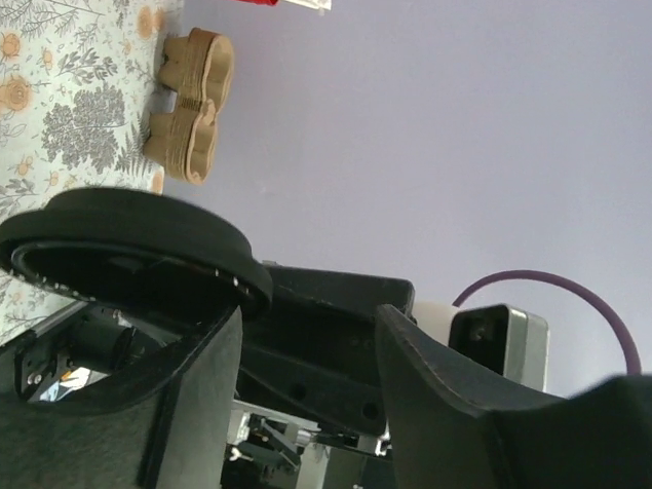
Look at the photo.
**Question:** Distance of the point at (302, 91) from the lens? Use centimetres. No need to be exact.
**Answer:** 75 cm from the camera.

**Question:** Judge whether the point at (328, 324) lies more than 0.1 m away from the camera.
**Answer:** Yes

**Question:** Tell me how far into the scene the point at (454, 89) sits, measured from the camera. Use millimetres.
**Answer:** Maybe 730 mm.

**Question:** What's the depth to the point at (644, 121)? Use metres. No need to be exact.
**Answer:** Maybe 0.71 m.

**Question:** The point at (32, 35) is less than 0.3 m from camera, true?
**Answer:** No

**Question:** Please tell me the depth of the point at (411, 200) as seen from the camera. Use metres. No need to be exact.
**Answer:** That's 0.78 m.

